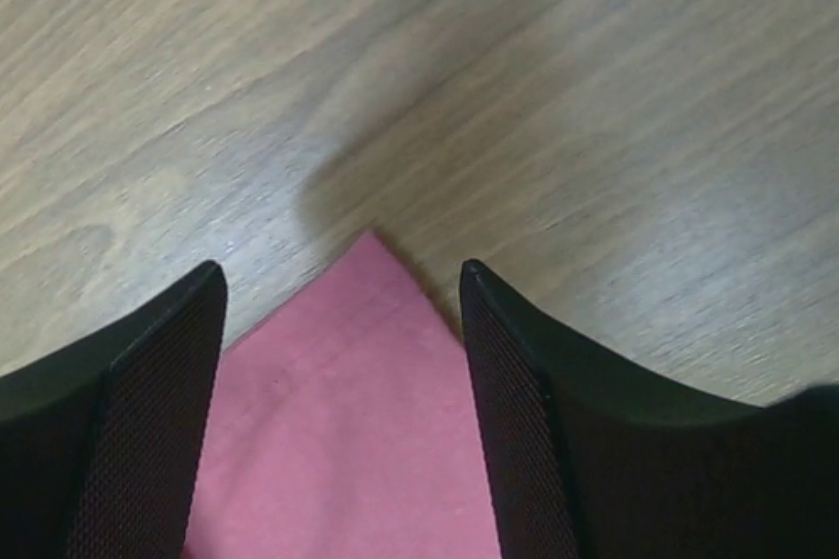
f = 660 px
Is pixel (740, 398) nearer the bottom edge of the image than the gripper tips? yes
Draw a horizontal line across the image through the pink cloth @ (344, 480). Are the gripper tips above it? yes
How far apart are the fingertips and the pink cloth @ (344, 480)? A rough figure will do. 81 millimetres
